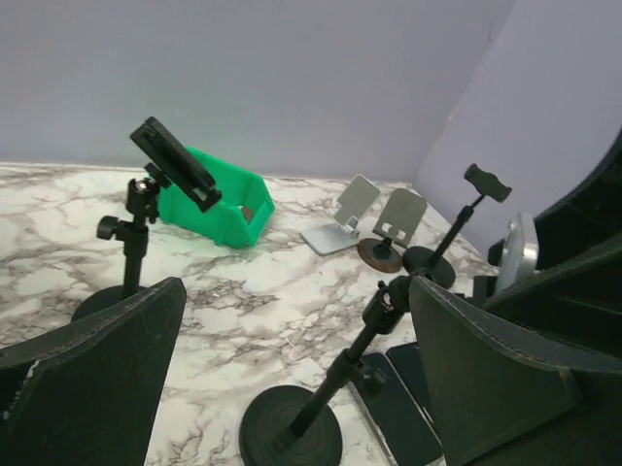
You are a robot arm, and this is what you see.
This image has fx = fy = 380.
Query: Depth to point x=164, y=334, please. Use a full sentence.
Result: Point x=164, y=334 is at a depth of 12.8 cm.
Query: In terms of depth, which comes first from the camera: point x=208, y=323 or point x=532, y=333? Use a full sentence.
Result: Checking point x=208, y=323 against point x=532, y=333, the one with less depth is point x=532, y=333.
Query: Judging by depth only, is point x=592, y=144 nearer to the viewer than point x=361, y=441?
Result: No.
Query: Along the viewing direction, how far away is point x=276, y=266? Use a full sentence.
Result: From the look of it, point x=276, y=266 is 60.9 cm from the camera.
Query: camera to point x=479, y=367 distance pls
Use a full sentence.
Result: The camera sees point x=479, y=367 at a depth of 8.7 cm.
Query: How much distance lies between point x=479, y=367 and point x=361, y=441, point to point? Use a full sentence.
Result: Going straight from point x=479, y=367 to point x=361, y=441 covers 39.9 cm.
